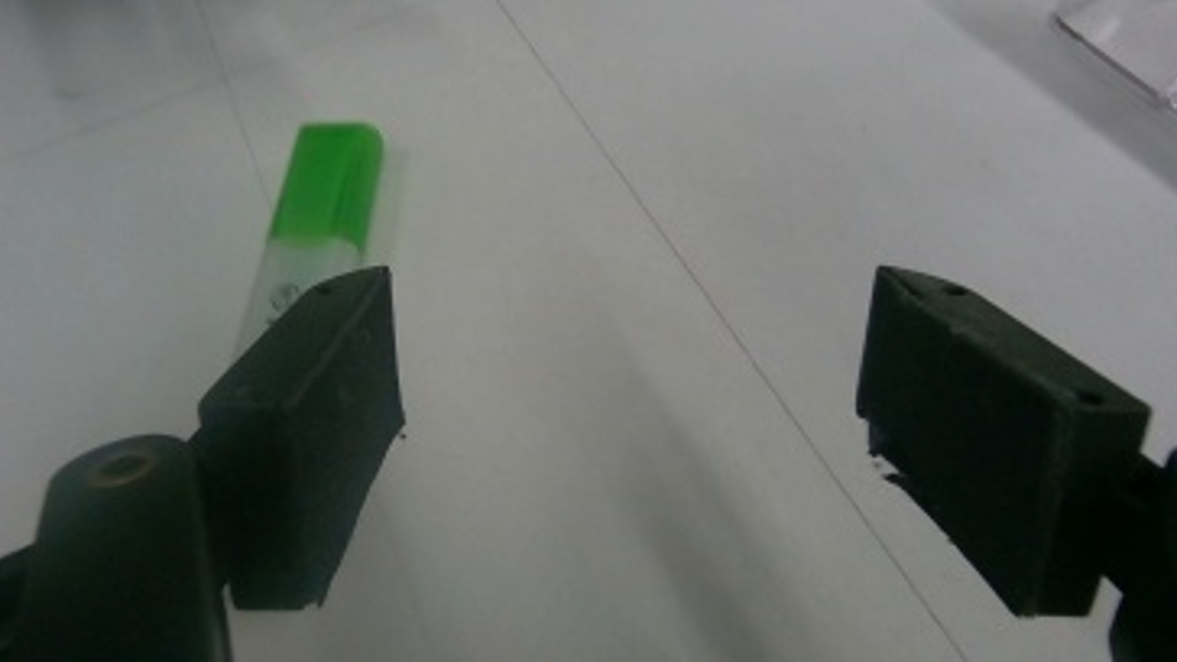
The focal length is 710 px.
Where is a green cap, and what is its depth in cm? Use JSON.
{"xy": [325, 199], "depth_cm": 18.1}
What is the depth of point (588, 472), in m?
0.157
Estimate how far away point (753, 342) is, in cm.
17.0
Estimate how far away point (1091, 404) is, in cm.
6.5
